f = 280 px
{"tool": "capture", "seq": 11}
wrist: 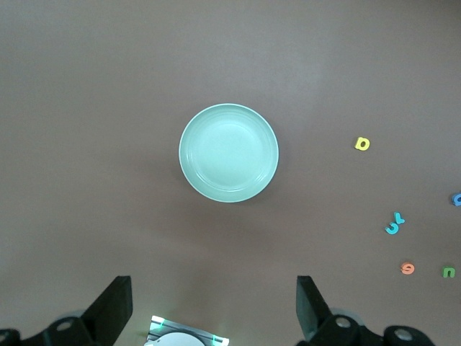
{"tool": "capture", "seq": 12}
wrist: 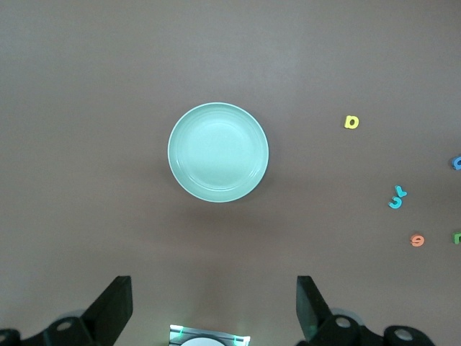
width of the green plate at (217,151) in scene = 0.199 m.
